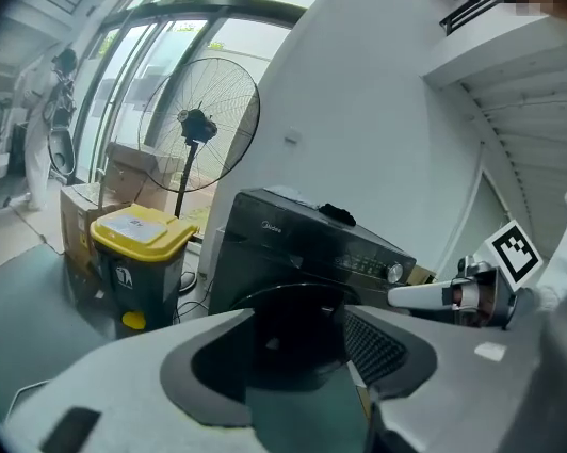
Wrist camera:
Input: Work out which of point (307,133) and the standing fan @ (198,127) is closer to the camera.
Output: standing fan @ (198,127)
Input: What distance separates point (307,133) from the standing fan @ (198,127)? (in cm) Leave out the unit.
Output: 70.0
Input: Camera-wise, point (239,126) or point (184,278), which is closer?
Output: point (239,126)
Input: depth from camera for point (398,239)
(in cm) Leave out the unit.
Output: 123.7
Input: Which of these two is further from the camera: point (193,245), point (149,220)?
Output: point (193,245)
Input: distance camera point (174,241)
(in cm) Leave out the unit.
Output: 61.0
